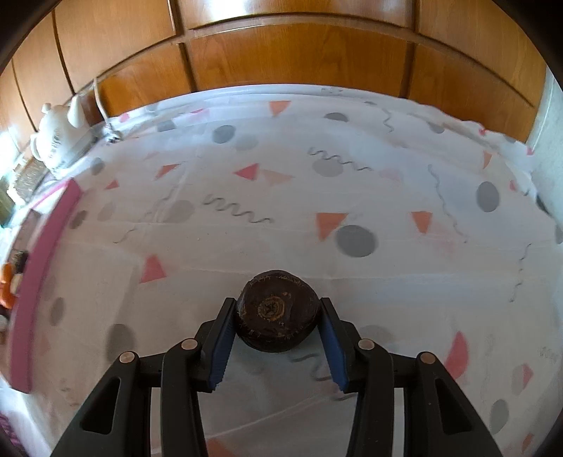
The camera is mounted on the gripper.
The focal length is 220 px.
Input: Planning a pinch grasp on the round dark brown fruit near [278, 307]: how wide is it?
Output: 1.5 inches
